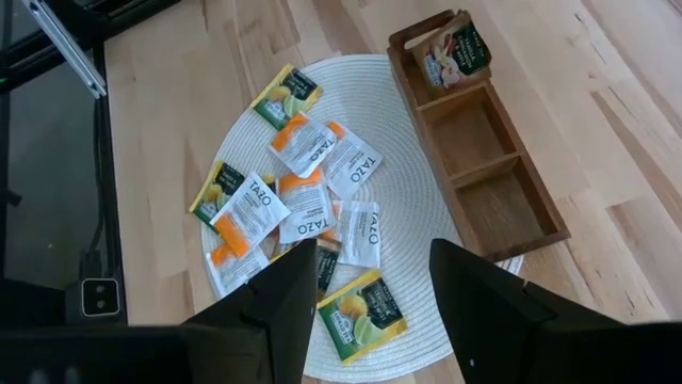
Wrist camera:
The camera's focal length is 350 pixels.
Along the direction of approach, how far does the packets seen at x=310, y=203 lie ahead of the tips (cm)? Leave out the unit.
25.8

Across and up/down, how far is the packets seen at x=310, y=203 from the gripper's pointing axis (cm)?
5.2 left, 8.7 down

